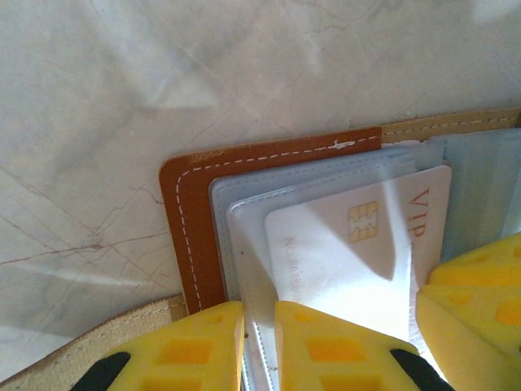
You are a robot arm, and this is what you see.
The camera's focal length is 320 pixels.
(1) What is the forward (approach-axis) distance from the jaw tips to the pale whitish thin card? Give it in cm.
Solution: 0.5 cm
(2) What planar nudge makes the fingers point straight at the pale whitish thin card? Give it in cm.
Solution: 2.3 cm to the right and 2.1 cm up
